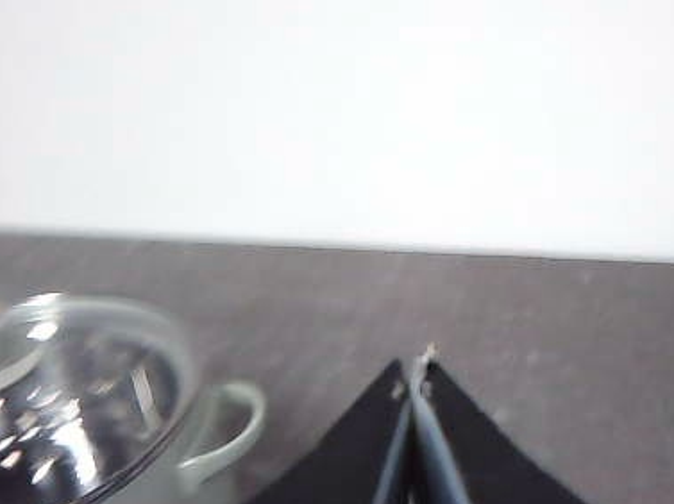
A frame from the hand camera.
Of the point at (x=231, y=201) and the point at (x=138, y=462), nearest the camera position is the point at (x=138, y=462).
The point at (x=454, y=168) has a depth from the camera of 827 mm.
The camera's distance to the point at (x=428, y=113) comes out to 806 mm.
